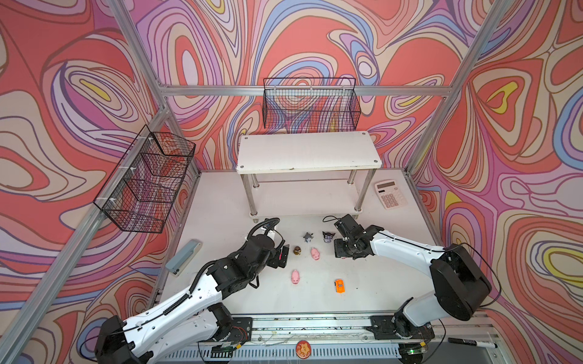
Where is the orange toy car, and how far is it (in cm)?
(339, 283), 82.3 cm
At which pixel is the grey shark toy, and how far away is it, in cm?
(308, 237), 93.6 cm
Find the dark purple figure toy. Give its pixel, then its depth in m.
(327, 236), 0.920 m
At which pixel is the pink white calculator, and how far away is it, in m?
(390, 195), 1.098 m
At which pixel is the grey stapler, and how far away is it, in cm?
(185, 255), 87.0 cm
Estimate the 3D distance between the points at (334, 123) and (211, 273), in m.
0.832
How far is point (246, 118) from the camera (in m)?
1.037
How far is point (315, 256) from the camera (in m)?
0.898
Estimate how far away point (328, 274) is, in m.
0.881
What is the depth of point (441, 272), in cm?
44.1
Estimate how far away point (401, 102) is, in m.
0.981
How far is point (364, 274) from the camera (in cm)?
87.4
